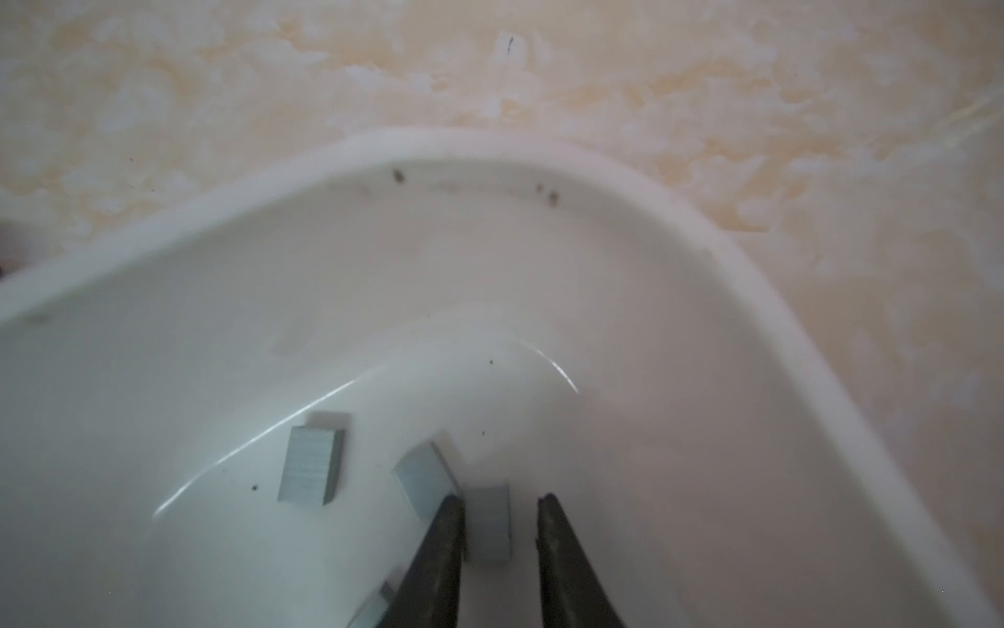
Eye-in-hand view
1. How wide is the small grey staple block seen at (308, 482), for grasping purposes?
about 1.5 cm
